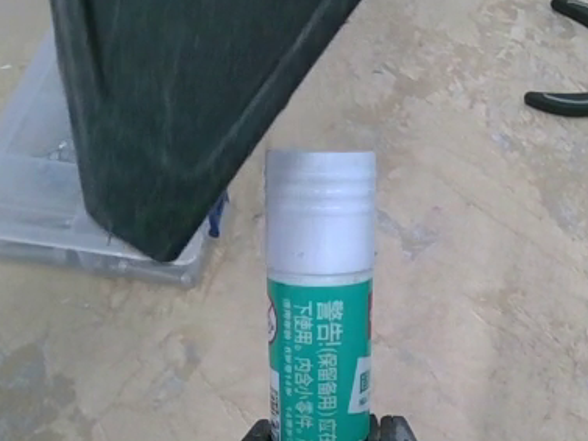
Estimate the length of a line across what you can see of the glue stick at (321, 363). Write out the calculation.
True span ≈ 1.8 cm
Opposite edges: (270, 363), (370, 363)
Span in the image = 370 - 270 = 100 px
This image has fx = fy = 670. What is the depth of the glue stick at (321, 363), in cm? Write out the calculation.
Distance from the camera = focal length · true span / span in the image = 670 · 1.8 / 100 = 12.1 cm
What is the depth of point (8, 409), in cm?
34.7
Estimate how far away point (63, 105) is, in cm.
40.5
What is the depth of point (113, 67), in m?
0.075
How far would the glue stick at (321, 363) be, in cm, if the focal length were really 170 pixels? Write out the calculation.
Distance from the camera = focal length · true span / span in the image = 170 · 1.8 / 100 = 3.1 cm
